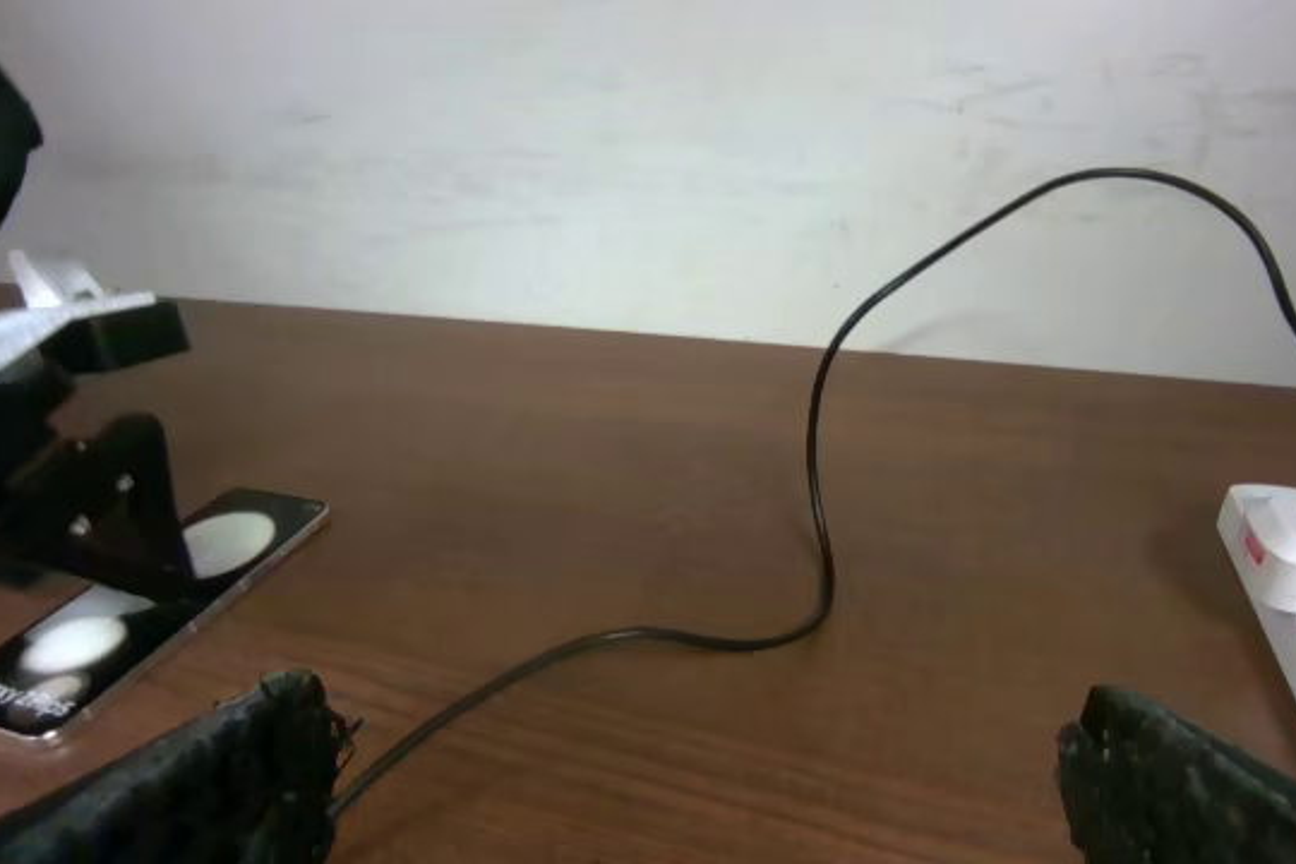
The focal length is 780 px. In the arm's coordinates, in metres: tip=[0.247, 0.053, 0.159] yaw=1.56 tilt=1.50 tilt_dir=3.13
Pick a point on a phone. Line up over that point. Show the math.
Phone: pixel (30, 692)
Going straight down, the gripper lands: below the picture
Error right in the picture ≈ -0.286 m
Error up in the picture ≈ 0.158 m
Picture right, in the arm's axes = (cos(yaw), sin(yaw)) = (cos(1.56), sin(1.56)) = (0.011, 1.000)
Picture up, in the arm's axes = (-sin(yaw), cos(yaw)) = (-1.000, 0.011)
Move = error right × picture right + error up × picture up = -0.286 × (0.011, 1.000) + 0.158 × (-1.000, 0.011) = (-0.161, -0.284) m
Target = tip + move = (0.247, 0.053) + (-0.161, -0.284) = (0.086, -0.231) m
Length of the move = √((-0.161)² + (-0.284)²) = 0.326 m
Already lined up (within 0.02 m)? 0.326 ≥ 0.02, so no
